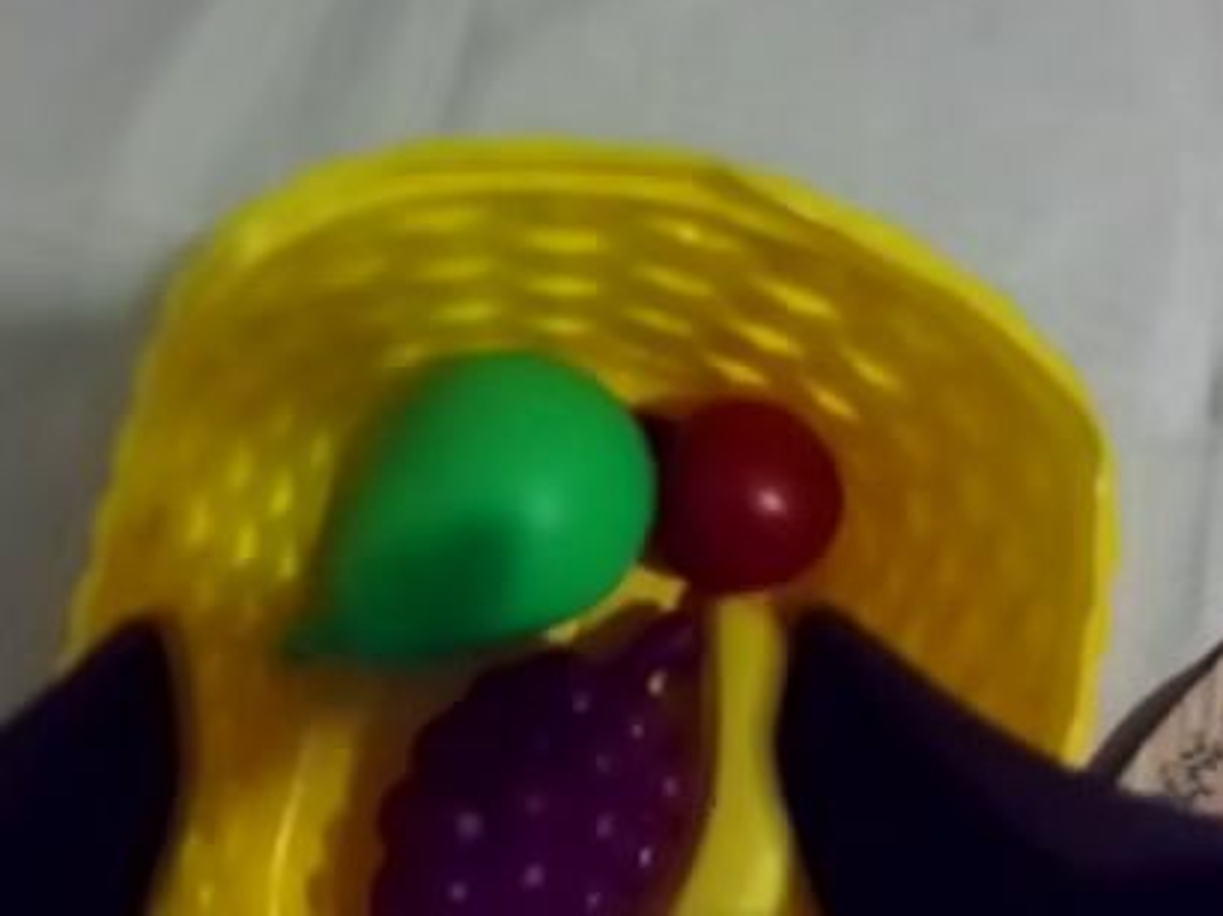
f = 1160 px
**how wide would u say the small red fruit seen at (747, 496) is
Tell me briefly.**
About 48 mm across.

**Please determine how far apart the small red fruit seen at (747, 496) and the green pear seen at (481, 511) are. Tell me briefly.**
Best guess: 66 mm.

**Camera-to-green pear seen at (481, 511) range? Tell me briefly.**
265 mm.

